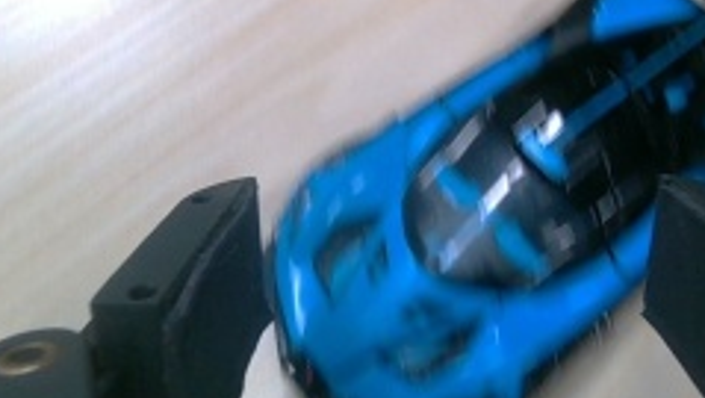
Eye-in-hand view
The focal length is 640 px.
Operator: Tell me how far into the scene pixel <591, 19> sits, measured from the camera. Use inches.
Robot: About 6.2 inches.
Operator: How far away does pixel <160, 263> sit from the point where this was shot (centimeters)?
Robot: About 7.3 centimeters.
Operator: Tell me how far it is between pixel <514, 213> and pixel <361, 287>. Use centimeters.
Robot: About 3.5 centimeters.
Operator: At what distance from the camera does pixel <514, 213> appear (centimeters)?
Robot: About 13.1 centimeters.
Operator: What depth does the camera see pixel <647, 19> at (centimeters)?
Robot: About 15.7 centimeters.
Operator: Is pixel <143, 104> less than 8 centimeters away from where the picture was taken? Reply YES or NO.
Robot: NO.
